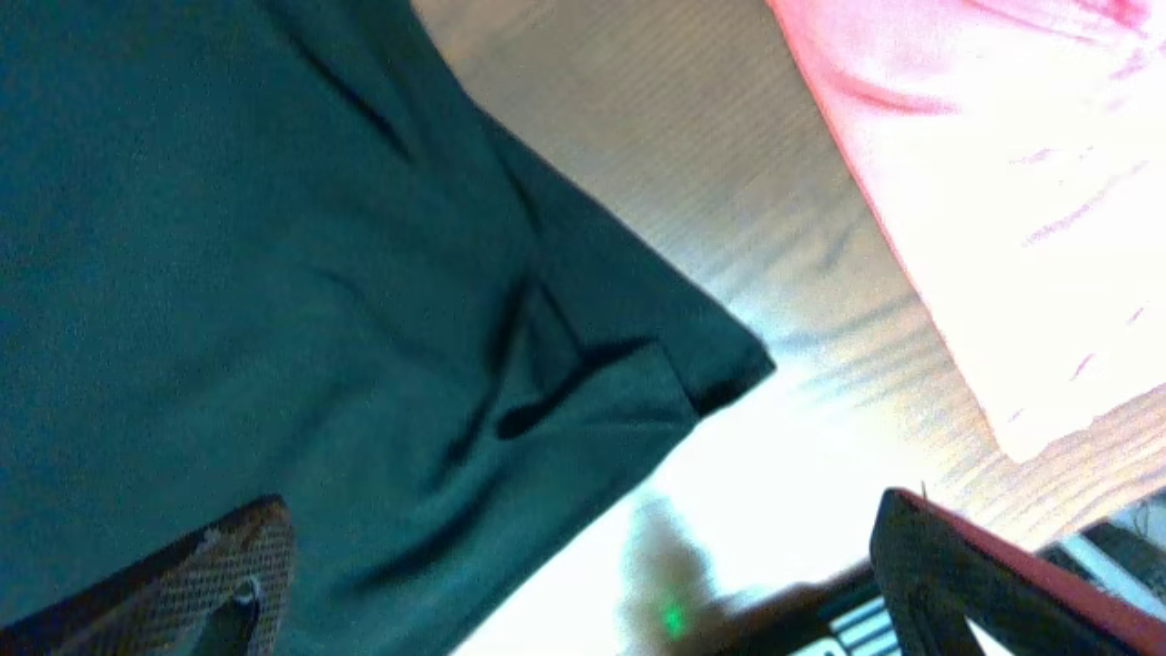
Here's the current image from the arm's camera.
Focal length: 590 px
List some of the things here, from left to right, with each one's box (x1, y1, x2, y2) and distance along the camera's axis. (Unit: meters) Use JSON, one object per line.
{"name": "dark teal cloth", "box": [0, 0, 771, 654], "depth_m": 0.274}
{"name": "pink cloth", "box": [769, 0, 1166, 459], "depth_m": 0.274}

